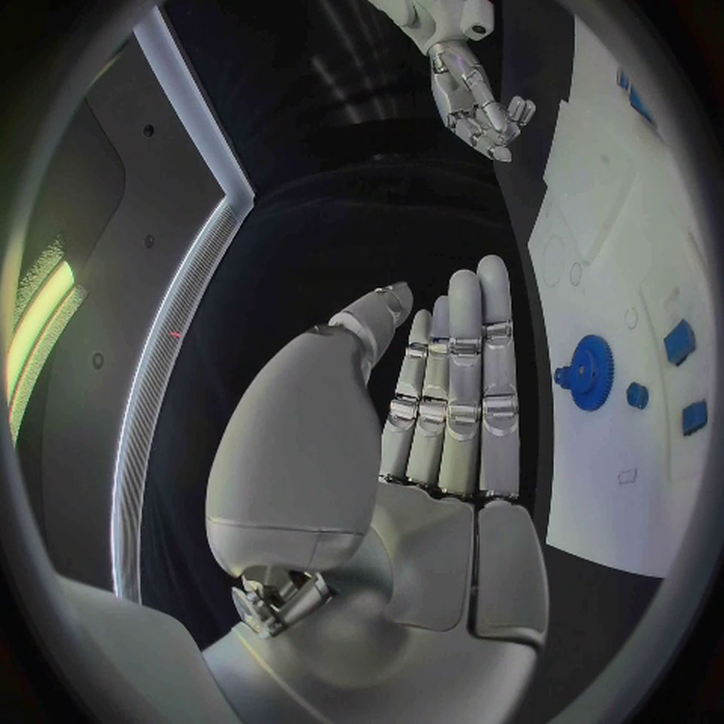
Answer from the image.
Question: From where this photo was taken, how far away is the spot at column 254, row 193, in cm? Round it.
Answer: It's 130 centimetres away.

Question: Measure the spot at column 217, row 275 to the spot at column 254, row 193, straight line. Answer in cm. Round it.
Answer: The distance is about 69 centimetres.

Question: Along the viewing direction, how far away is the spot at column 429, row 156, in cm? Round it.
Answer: Depth: 82 centimetres.

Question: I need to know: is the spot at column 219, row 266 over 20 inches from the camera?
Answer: Yes

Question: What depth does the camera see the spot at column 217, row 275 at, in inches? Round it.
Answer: The camera is 42 inches from the spot at column 217, row 275.

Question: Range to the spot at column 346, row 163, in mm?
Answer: Estimated at 1021 millimetres.

